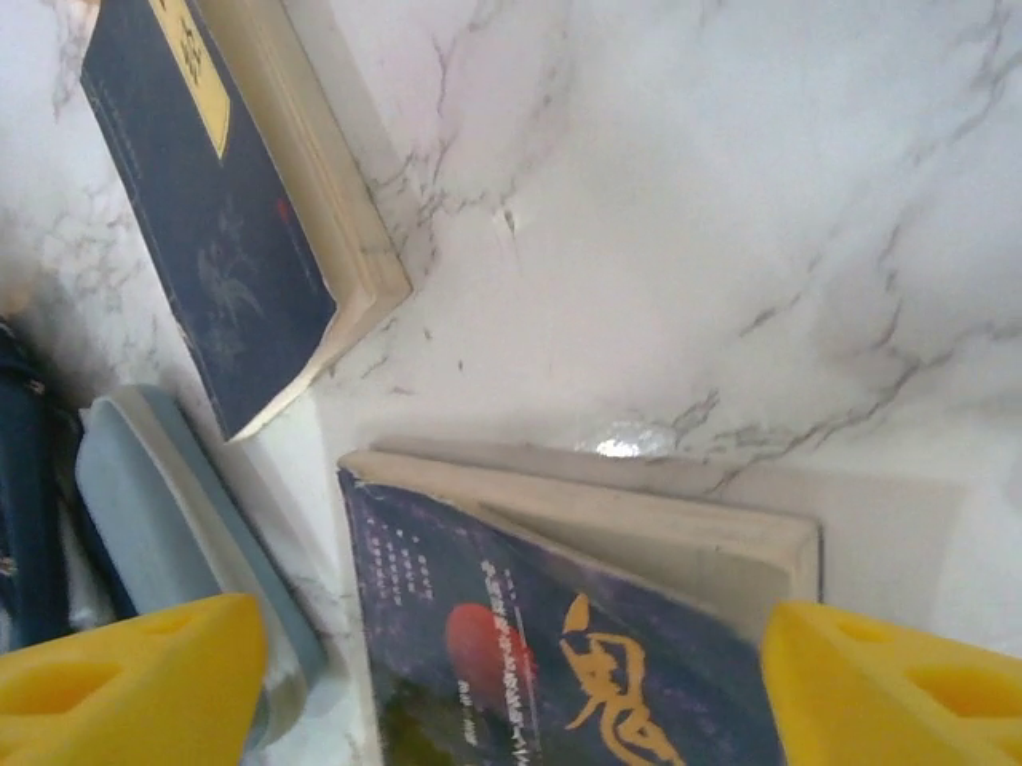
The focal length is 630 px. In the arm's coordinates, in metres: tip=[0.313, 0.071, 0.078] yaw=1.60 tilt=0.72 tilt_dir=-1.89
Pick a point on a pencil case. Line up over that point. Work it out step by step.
Pencil case: at (178, 511)
Going straight down, the gripper lands at: (654, 533)
Gap right in the picture ≈ -0.213 m
Gap up in the picture ≈ -0.050 m (measured parallel to the ground, though from here the point appears above the landing spot)
Picture right, in the arm's axes = (cos(yaw), sin(yaw)) = (cos(1.60), sin(1.60)) = (-0.029, 1.000)
Picture up, in the arm's axes = (-sin(yaw), cos(yaw)) = (-1.000, -0.029)
Move = gap right × picture right + gap up × picture up = -0.213 × (-0.029, 1.000) + (-0.050) × (-1.000, -0.029) = (0.056, -0.212) m
Target = tip + move = (0.313, 0.071) + (0.056, -0.212) = (0.369, -0.141) m
Distance to move = √(0.056² + (-0.212)²) = 0.219 m
Lined up to begin with (within 0.02 m)? 0.219 ≥ 0.02, so no
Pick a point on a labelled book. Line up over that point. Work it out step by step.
Labelled book: at (194, 209)
Going straight down, the gripper lands at: (654, 533)
Gap right in the picture ≈ -0.199 m
Gap up in the picture ≈ 0.074 m
Picture right, in the arm's axes = (cos(yaw), sin(yaw)) = (cos(1.60), sin(1.60)) = (-0.029, 1.000)
Picture up, in the arm's axes = (-sin(yaw), cos(yaw)) = (-1.000, -0.029)
Move = gap right × picture right + gap up × picture up = -0.199 × (-0.029, 1.000) + 0.074 × (-1.000, -0.029) = (-0.068, -0.201) m
Target = tip + move = (0.313, 0.071) + (-0.068, -0.201) = (0.245, -0.130) m
Distance to move = √((-0.068)² + (-0.201)²) = 0.212 m
Lined up to begin with (within 0.02 m)? 0.212 ≥ 0.02, so no
